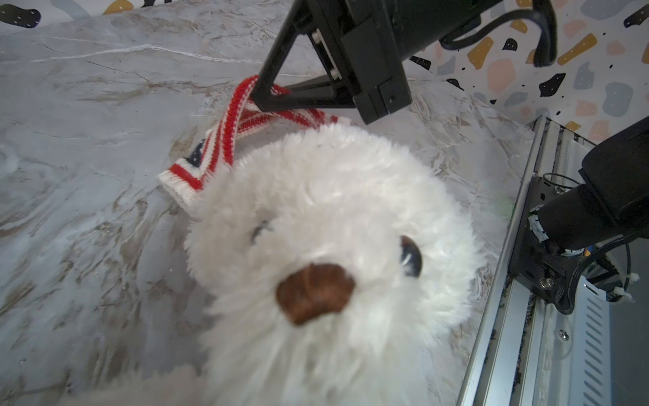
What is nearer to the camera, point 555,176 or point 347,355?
point 347,355

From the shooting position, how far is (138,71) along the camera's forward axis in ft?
1.096

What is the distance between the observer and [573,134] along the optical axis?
18.96 inches

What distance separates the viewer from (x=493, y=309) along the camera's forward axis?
258mm

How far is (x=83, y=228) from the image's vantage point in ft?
0.707

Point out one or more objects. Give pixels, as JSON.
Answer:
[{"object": "teddy bear", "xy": [333, 225]}]

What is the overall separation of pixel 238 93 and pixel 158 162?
6.56 inches

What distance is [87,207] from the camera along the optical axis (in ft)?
0.738

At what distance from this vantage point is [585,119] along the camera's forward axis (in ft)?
1.522

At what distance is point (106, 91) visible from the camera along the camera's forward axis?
304mm

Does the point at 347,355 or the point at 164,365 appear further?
the point at 164,365

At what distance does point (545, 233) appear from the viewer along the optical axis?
30.0 cm

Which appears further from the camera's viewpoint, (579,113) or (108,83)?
(579,113)

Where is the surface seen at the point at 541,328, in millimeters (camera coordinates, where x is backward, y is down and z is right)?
(-256, 121, 250)

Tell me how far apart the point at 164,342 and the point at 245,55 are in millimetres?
422

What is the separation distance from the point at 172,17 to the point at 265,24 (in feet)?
0.555

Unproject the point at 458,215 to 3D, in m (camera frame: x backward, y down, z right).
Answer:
(-0.082, 0.001, 0.050)

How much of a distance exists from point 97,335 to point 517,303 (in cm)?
41.8
